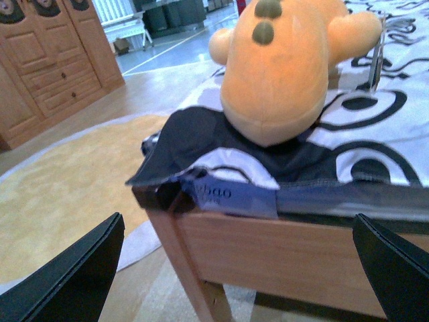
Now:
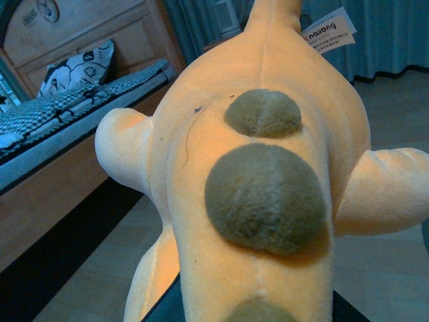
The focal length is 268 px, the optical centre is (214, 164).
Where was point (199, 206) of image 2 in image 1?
moved
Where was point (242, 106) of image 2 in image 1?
moved
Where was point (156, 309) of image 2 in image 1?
on the gripper
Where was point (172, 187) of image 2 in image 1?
moved
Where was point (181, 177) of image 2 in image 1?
moved
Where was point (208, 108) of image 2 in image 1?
moved
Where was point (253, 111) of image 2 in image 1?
moved
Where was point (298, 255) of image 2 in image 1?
on the gripper
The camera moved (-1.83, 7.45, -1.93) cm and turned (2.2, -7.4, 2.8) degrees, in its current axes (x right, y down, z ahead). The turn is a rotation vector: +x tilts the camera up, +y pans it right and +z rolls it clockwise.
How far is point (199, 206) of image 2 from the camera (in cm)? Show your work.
In image 1: it moved, so can't triangulate
Depth by eye ≈ 6.4 cm
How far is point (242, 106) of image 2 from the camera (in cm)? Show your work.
In image 1: it moved, so can't triangulate
Depth by eye ≈ 6.9 cm
